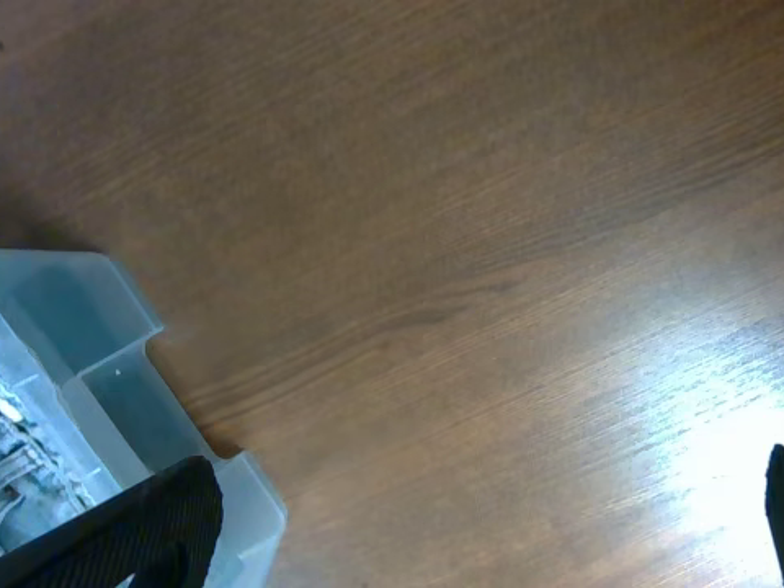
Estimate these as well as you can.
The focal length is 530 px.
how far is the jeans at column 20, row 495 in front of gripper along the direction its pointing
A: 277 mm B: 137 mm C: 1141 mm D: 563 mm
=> B
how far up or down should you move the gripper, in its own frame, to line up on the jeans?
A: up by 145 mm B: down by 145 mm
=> B
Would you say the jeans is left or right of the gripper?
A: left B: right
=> A
